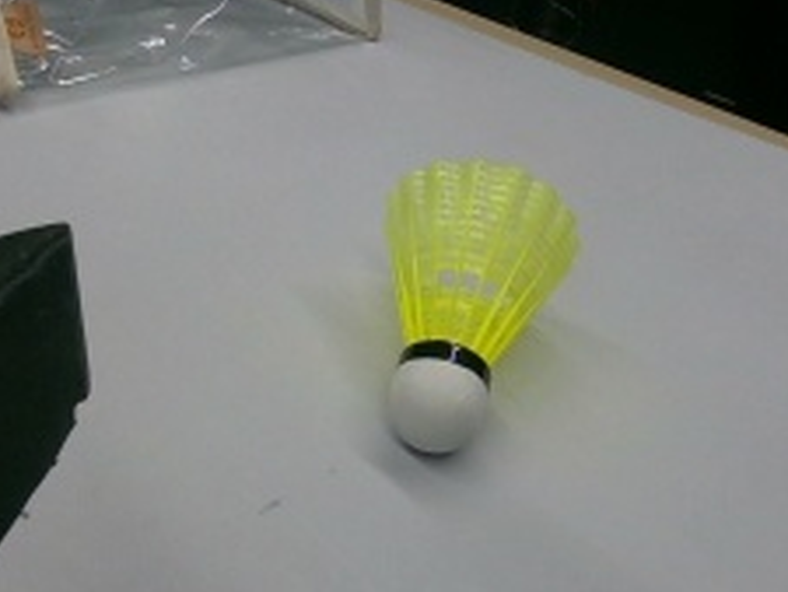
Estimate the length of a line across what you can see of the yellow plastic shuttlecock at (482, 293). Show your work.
Physical size ≈ 7.4 cm
Edge pixels: (480, 162), (484, 411)
Apparent size = √((484 - 480)² + (411 - 162)²) = 249 px
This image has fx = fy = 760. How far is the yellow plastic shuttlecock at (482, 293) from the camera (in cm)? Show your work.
Distance from the camera = focal length · physical size / apparent size = 760 · 7.4 / 249 = 22.6 cm
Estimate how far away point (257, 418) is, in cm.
21.2
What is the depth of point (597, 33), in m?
2.06
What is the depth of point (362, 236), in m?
0.30
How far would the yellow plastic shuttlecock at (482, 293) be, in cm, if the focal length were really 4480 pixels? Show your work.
Distance from the camera = focal length · physical size / apparent size = 4480 · 7.4 / 249 = 133.1 cm
